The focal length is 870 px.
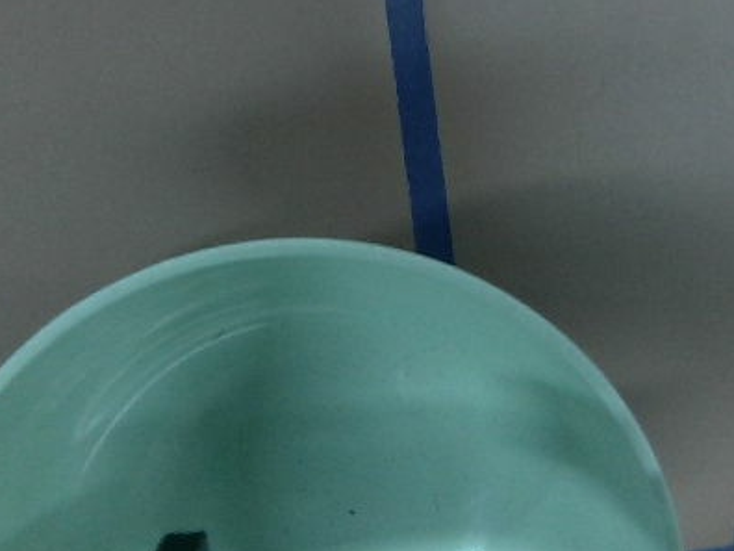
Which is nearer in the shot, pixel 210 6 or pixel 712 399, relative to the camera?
pixel 210 6

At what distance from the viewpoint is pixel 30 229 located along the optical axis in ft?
0.73

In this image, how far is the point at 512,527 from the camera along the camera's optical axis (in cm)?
22.0

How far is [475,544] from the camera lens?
225 mm

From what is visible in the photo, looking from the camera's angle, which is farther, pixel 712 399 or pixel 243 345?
pixel 712 399

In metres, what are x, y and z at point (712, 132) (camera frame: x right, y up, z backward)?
(0.092, 0.038, -0.225)

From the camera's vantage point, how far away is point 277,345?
0.707ft

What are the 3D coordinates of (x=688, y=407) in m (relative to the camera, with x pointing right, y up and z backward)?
(0.091, -0.037, -0.242)

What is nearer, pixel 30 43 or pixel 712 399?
pixel 30 43

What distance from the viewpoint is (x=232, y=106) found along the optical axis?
219mm

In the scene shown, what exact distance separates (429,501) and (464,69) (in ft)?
0.37

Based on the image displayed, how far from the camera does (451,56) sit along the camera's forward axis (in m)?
0.22

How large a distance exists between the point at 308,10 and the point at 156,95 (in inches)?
1.72

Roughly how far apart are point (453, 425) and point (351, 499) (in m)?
0.03

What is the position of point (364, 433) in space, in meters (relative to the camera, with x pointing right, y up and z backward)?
(-0.001, -0.040, -0.222)

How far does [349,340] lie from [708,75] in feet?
0.38

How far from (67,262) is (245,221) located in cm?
4.6

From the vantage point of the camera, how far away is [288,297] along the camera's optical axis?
206 mm

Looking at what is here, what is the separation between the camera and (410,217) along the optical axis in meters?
0.23

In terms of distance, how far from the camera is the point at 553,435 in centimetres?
21.1

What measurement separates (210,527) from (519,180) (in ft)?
0.39
